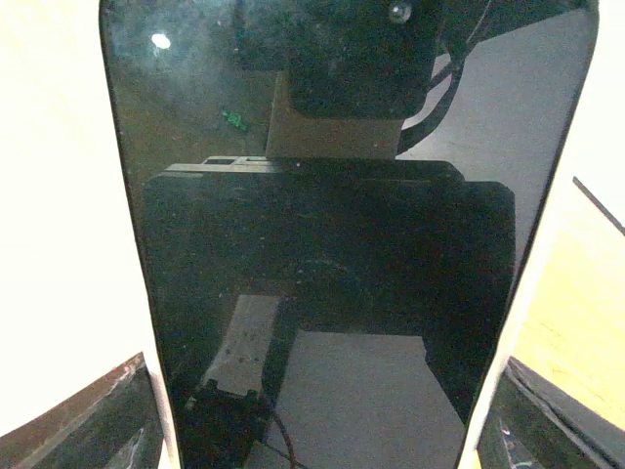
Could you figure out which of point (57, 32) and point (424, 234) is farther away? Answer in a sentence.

Comparing how far point (57, 32) and point (424, 234) are from the camera, the farther is point (57, 32).

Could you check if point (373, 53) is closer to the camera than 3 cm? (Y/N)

N

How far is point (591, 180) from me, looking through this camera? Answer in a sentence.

Point (591, 180) appears at a camera distance of 45.8 cm.

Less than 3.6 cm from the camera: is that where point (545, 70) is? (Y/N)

N

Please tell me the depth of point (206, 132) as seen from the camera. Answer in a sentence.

Point (206, 132) sits 6.8 cm from the camera.

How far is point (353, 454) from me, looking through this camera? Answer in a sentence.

Point (353, 454) has a depth from the camera of 10.5 cm.

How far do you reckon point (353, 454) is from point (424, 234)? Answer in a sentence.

A string stretched from point (353, 454) to point (424, 234) would measure 6.9 cm.

